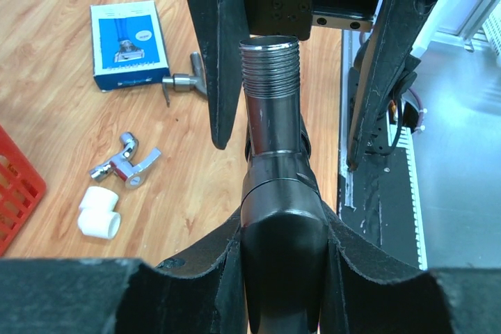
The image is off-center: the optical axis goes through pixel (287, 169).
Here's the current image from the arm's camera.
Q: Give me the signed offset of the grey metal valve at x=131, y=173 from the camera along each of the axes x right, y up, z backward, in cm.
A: [-21.0, -0.5, -40.2]
